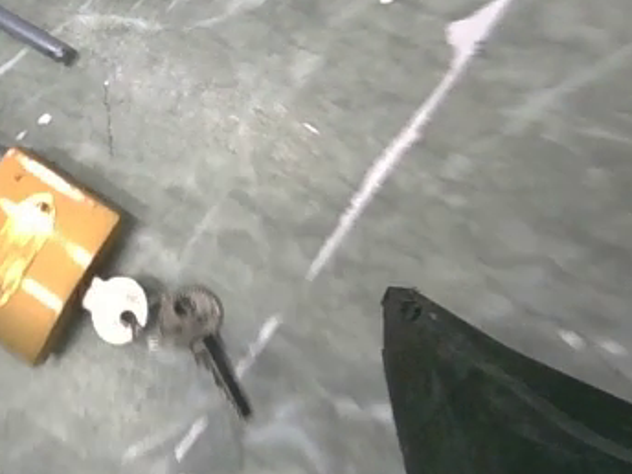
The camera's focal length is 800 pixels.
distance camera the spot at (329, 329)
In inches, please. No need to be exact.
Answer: That's 10 in.
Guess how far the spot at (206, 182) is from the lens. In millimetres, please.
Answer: It's 249 mm away.
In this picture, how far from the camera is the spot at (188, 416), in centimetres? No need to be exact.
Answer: 25 cm.
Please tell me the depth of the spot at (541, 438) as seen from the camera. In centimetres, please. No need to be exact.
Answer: Maybe 9 cm.
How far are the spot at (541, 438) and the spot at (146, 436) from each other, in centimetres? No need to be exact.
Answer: It comes to 19 cm.
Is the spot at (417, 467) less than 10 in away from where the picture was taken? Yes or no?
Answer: Yes
